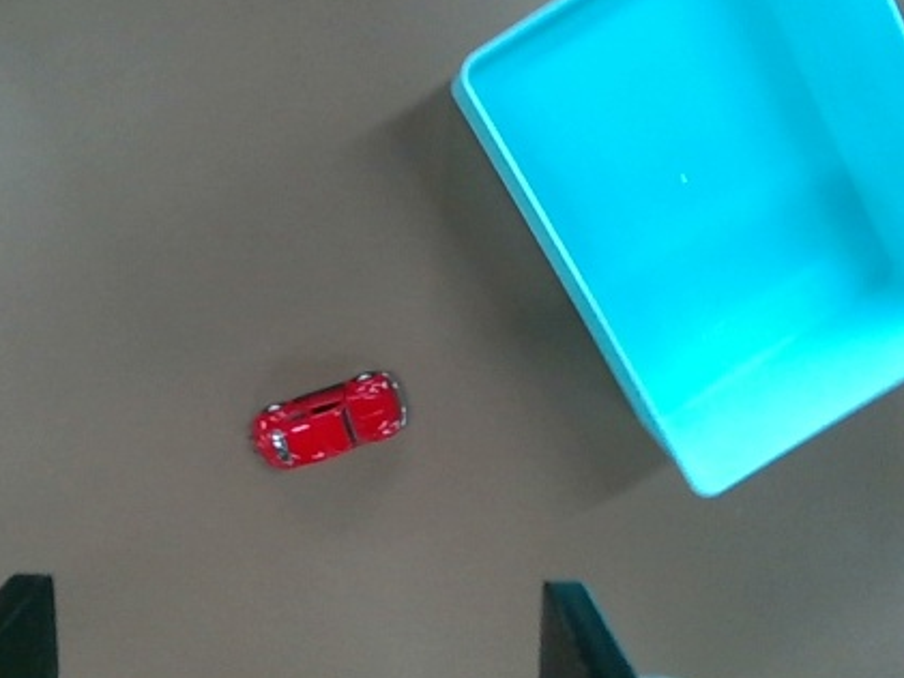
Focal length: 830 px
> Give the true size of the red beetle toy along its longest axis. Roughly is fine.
The span of the red beetle toy along its longest direction is 4 in.
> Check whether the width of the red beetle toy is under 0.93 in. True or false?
false
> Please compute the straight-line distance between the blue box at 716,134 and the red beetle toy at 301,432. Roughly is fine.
Measured point to point, the blue box at 716,134 and the red beetle toy at 301,432 are 13 in apart.
